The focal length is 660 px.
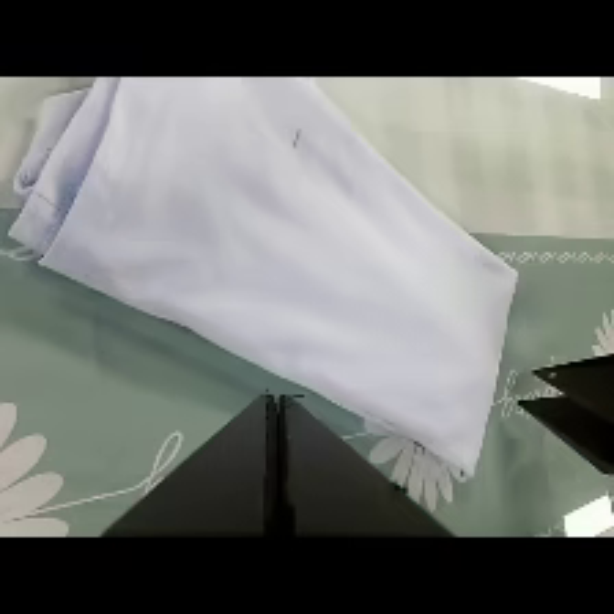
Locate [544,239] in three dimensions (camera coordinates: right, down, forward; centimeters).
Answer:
(23.1, -7.0, 59.0)

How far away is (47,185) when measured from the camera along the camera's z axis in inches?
11.96

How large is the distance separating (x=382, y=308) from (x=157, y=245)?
169 mm

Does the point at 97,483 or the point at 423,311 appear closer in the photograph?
the point at 97,483

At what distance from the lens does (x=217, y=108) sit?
0.36 m

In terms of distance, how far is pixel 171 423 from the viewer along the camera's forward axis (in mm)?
330

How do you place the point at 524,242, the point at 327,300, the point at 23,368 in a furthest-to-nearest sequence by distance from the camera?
the point at 524,242 > the point at 327,300 > the point at 23,368

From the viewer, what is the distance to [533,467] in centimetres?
53.4

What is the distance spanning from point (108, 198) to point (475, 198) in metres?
0.32

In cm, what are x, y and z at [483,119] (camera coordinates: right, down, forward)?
(16.5, -16.6, 54.8)

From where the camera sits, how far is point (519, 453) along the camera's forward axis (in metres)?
0.53

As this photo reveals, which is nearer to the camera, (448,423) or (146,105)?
(146,105)

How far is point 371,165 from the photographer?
444 millimetres

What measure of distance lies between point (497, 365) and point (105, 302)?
12.87 inches

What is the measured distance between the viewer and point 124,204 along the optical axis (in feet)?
1.07

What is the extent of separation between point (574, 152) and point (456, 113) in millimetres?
196

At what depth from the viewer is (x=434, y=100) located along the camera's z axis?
50.3 centimetres

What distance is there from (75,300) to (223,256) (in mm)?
88

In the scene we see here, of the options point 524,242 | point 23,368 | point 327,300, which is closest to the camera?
point 23,368

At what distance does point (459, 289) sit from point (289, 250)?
0.541 ft

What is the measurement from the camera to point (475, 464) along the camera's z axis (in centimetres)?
48.6

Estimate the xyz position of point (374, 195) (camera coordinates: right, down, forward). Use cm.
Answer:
(5.9, -8.2, 44.5)

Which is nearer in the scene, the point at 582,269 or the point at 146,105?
the point at 146,105
